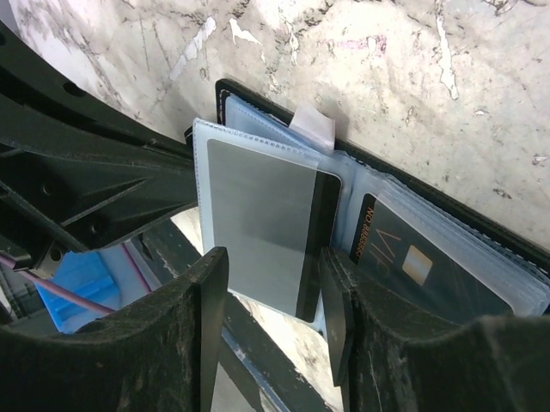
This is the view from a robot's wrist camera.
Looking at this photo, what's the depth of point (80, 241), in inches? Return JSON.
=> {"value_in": 7.2}
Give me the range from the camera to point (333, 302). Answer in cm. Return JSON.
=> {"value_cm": 12.0}
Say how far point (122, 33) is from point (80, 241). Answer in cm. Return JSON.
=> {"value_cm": 14.1}
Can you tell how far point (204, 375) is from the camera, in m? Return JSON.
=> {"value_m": 0.106}
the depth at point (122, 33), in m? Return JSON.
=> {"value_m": 0.242}
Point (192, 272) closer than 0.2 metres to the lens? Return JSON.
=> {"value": true}
